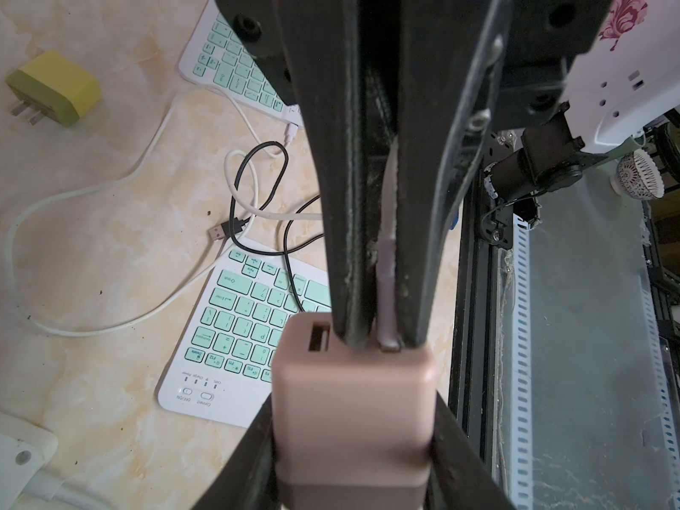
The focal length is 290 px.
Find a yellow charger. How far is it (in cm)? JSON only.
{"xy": [52, 87], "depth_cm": 23.7}
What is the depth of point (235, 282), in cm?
27.5
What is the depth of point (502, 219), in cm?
44.7
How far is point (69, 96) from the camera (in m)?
0.24
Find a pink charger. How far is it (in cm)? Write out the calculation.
Pixel: (353, 397)
Edges: (272, 411), (435, 411)
Size in the image = 435 − 272 = 163 px
Actual size ≈ 3.9 cm
Distance = focal length × actual size ÷ size in the image = 290 × 3.9 ÷ 163 = 6.9 cm
